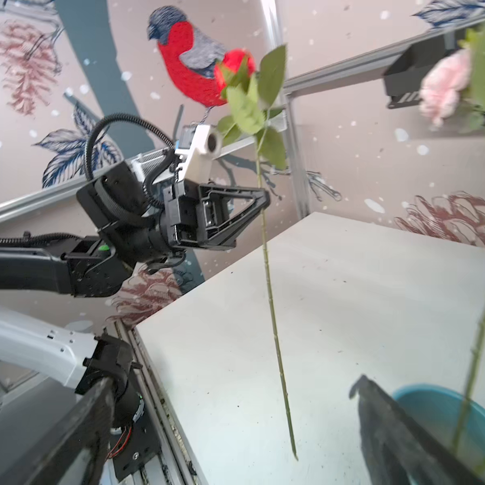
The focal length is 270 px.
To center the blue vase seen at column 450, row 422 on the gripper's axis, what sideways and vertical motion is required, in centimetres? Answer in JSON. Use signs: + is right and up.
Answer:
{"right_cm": 15.8, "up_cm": -11.4}
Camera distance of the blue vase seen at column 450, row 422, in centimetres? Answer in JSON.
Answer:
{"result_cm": 19.8}
